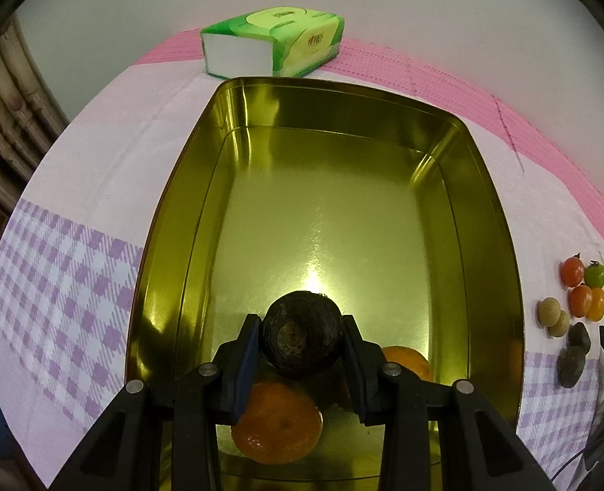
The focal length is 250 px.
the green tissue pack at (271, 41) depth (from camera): 15.7 centimeters
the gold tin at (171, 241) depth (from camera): 10.7 centimeters
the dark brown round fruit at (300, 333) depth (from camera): 9.9 centimeters
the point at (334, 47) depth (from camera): 23.1 centimeters
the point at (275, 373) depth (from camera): 11.4 centimeters
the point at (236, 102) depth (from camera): 15.2 centimeters
